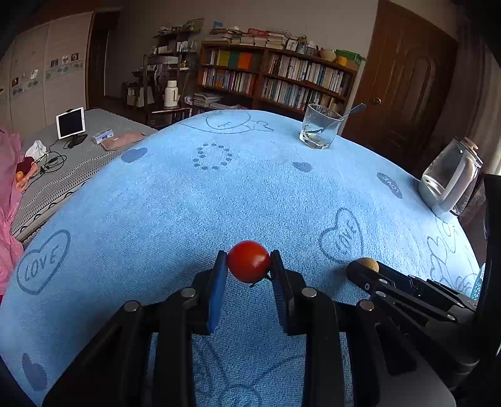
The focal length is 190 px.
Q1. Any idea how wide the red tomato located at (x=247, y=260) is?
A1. 1.0 in

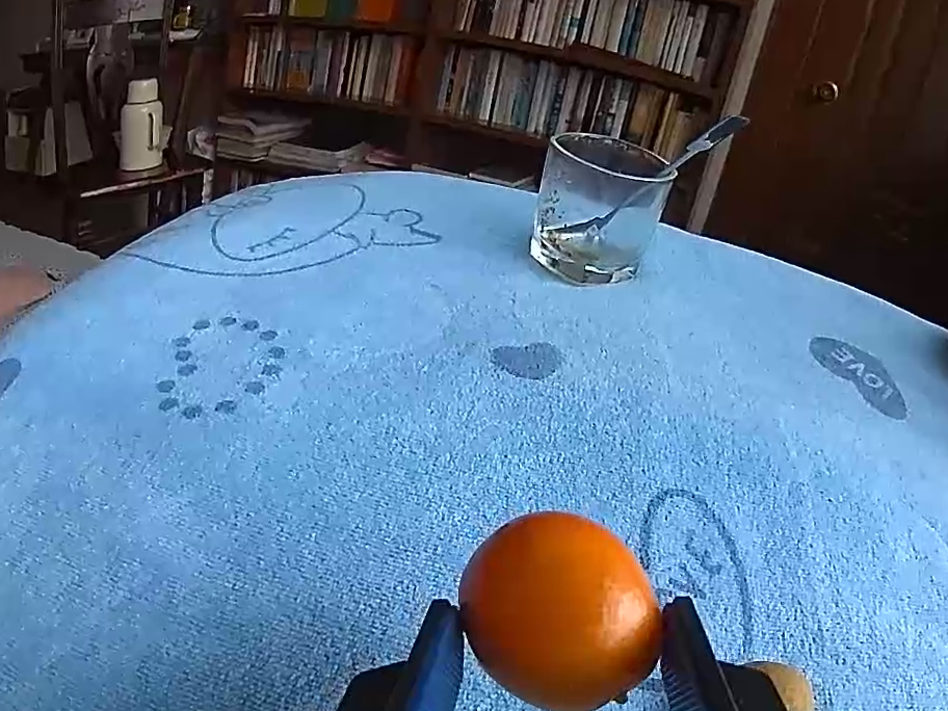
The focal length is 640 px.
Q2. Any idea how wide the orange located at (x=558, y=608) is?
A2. 1.4 in

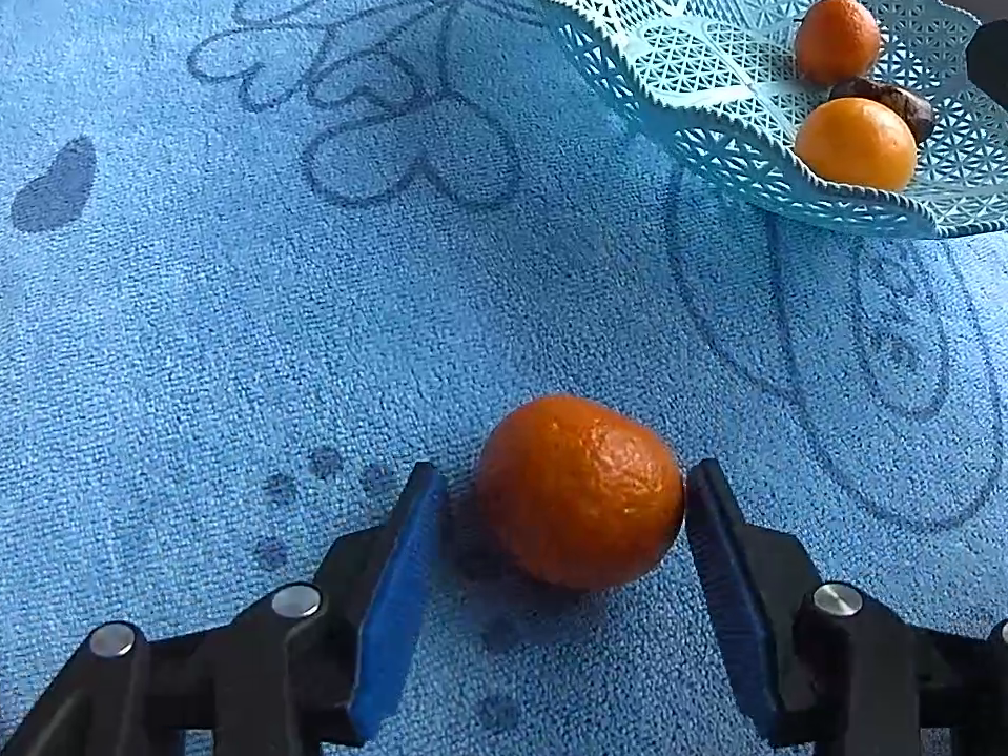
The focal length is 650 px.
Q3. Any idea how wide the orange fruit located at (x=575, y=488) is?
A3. 1.5 in

